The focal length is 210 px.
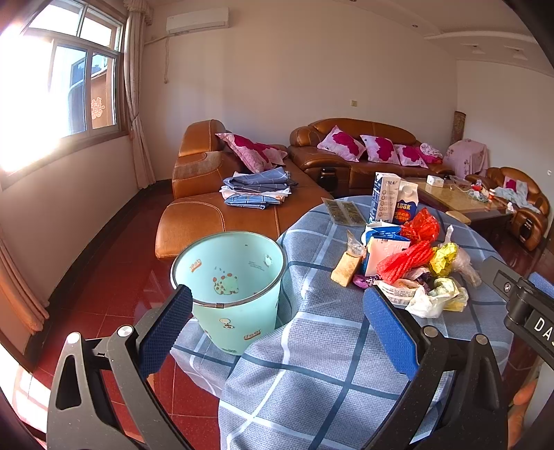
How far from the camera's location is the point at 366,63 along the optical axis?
2249 mm

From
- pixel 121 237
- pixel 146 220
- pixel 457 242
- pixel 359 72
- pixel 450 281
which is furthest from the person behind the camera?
pixel 359 72

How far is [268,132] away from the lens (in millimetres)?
2608

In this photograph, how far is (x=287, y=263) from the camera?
387 mm

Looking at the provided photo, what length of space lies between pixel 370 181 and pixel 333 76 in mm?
1644

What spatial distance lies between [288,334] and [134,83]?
2.833 m

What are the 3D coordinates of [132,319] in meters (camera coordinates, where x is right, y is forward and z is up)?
(-0.766, 0.866, -0.486)

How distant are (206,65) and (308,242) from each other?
9.192ft

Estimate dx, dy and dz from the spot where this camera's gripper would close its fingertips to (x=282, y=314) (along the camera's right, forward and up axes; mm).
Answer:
(12, 315, -158)

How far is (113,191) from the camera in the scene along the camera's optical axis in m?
1.712

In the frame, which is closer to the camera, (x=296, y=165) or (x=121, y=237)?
(x=121, y=237)

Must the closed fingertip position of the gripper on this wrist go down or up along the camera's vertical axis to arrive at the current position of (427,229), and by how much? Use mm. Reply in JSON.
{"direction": "up", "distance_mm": 31}

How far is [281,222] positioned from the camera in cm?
103.3

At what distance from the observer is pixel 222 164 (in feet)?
4.412

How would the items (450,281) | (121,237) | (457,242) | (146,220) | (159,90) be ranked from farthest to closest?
(159,90)
(146,220)
(121,237)
(457,242)
(450,281)

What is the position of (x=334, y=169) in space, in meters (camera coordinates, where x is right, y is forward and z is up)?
(0.557, 1.966, 0.565)

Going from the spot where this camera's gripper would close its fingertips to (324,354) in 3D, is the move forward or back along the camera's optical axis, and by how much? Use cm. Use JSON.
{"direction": "forward", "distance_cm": 11.8}

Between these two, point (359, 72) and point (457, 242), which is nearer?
point (457, 242)

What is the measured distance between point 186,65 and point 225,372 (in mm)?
3055

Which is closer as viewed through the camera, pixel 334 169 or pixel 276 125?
pixel 334 169

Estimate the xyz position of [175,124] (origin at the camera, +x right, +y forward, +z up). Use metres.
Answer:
(-1.310, 2.304, 1.335)

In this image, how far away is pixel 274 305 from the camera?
386mm

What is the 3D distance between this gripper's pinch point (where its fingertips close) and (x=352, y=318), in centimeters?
18.7

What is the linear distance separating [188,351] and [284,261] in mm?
337

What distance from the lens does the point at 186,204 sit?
1.130 m

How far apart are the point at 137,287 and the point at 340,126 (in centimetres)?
269.2

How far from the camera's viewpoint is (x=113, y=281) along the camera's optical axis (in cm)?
108.7
